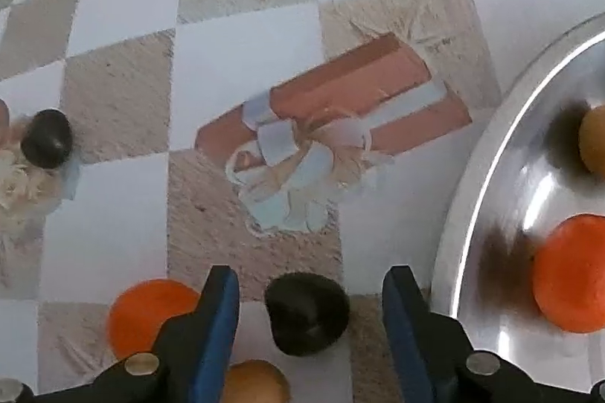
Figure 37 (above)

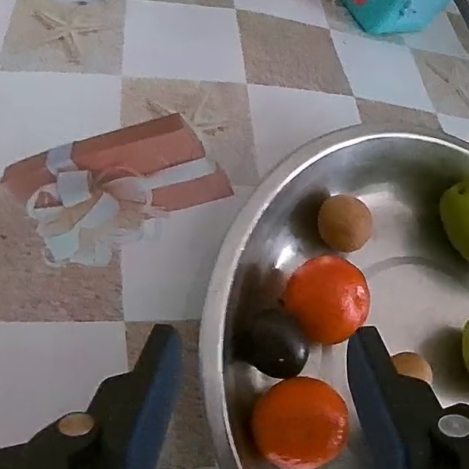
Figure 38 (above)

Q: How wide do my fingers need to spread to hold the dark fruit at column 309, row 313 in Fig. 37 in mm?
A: 25 mm
